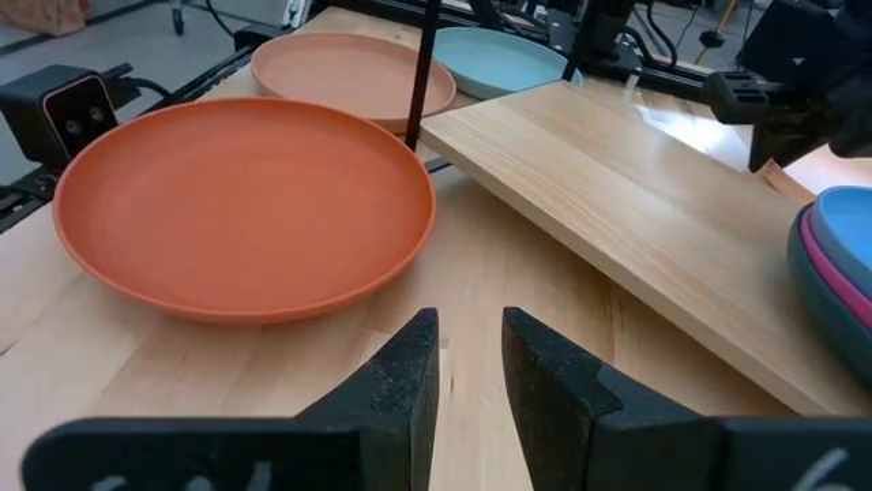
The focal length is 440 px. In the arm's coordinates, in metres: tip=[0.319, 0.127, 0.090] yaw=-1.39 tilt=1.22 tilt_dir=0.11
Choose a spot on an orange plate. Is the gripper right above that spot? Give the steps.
Orange plate: pixel (247, 205)
Spot straight below the gripper: (413, 483)
Gap right in the image ≈ -0.108 m
Gap up in the image ≈ 0.148 m
Image right, in the arm's axes = (cos(yaw), sin(yaw)) = (cos(-1.39), sin(-1.39)) = (0.180, -0.984)
Image up, in the arm's axes = (-sin(yaw), cos(yaw)) = (0.984, 0.180)
Move = gap right * image right + gap up * image up = -0.108 * (0.180, -0.984) + 0.148 * (0.984, 0.180) = (0.126, 0.133) m
Target = tip + move = (0.319, 0.127) + (0.126, 0.133) = (0.445, 0.260) m
Distance to move = sqrt(0.126^2 + 0.133^2) = 0.183 m
Lined up (within 0.02 m)? 0.183 >= 0.02, so no
